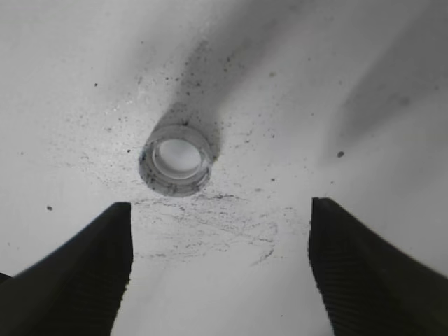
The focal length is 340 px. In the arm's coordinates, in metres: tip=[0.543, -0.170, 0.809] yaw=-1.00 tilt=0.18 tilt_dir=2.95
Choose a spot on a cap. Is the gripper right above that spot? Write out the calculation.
Cap: at (176, 161)
Where the gripper would land: (230, 173)
Error right in the image ≈ -0.024 m
Error up in the image ≈ 0.006 m
Image right, in the arm's axes = (cos(yaw), sin(yaw)) = (cos(-1.00), sin(-1.00)) = (0.540, -0.841)
Image up, in the arm's axes = (-sin(yaw), cos(yaw)) = (0.841, 0.540)
Move = error right * image right + error up * image up = -0.024 * (0.540, -0.841) + 0.006 * (0.841, 0.540) = (-0.008, 0.023) m
New position = tip + move = (0.543, -0.170) + (-0.008, 0.023) = (0.535, -0.147) m
Length of the move = sqrt((-0.008)^2 + 0.023^2) = 0.024 m
Lined up (within 0.02 m)? 0.024 >= 0.02, so no
